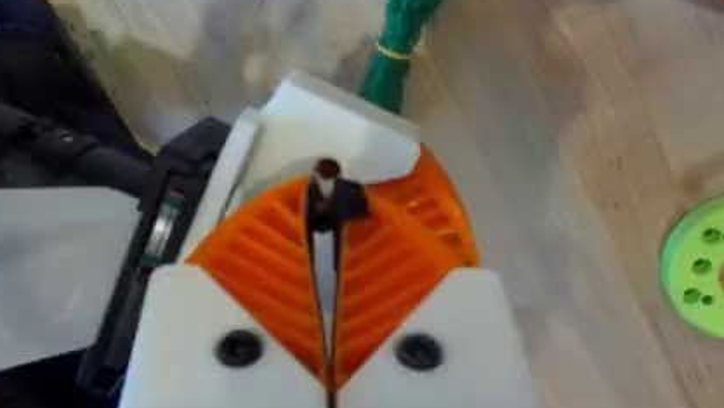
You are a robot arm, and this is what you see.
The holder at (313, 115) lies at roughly 202mm from the camera.
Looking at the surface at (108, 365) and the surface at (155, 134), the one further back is the surface at (155, 134).
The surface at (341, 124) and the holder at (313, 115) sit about 9mm from each other.
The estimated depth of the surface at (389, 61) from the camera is 350mm.
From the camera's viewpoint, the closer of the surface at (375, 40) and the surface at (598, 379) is the surface at (375, 40).
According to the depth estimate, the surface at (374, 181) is 209mm from the camera.
